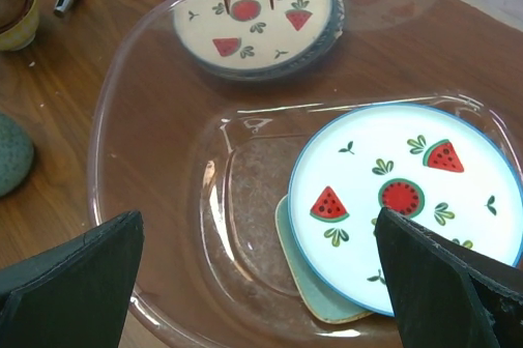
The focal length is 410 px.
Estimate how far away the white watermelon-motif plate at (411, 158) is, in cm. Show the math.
True size ≈ 20.7 cm
Edge pixels: (297, 243), (505, 158)
Size in the image = √((505 - 297)² + (243 - 158)²) = 225 px
Distance = focal length × true size / size in the image = 410 × 20.7 / 225 = 37.7 cm
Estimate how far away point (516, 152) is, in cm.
42.2
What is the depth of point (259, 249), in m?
0.414
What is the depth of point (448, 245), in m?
0.105
